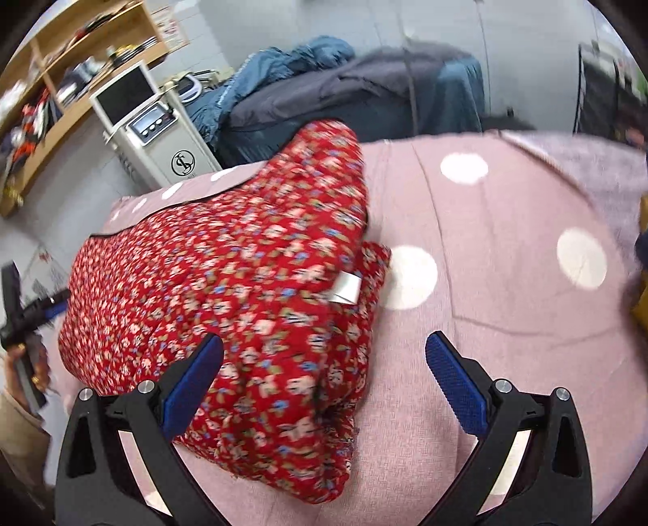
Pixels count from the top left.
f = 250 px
farther object (pixel [339, 101] | the boxy white appliance located at [158, 134])	the boxy white appliance located at [158, 134]
additional distance pixel [265, 79] beyond pixel [438, 145]	30.0 inches
distance camera to pixel [310, 119]	30.0 inches
camera-to-pixel [519, 148] distance	10.5 inches
estimated 3D distance, the boxy white appliance located at [158, 134] to pixel [519, 148]	48.9 inches
